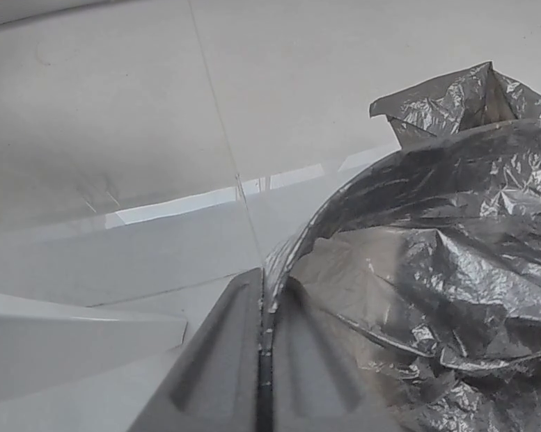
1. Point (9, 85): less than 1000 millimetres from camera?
yes
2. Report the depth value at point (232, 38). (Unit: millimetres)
494 millimetres
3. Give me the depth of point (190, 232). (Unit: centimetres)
40.9 centimetres
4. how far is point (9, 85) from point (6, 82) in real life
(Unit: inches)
0.4 inches
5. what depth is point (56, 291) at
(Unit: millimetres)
376 millimetres
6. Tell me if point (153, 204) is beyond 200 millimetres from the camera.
yes
